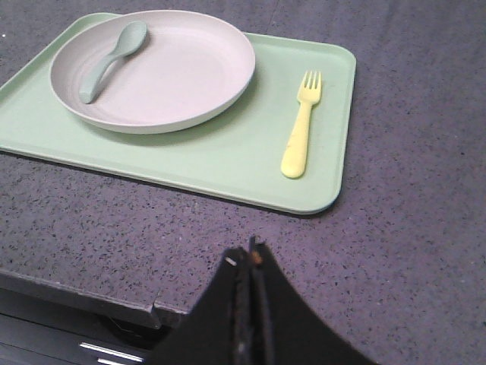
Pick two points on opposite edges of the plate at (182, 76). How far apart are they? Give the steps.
Actual size ~ 22.0 cm
Edges: (50, 83), (255, 60)
Apparent size = sqrt((255 - 50)**2 + (83 - 60)**2) = 206 px
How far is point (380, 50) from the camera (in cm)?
48.8
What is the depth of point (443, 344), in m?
0.253
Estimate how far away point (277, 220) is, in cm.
31.8
